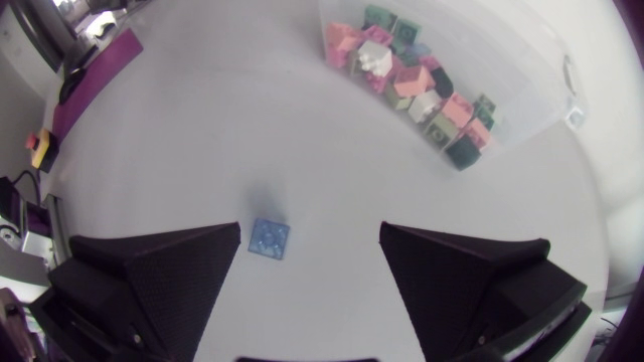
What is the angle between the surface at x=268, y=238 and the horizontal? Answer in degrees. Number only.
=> 0
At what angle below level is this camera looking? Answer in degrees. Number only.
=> 71
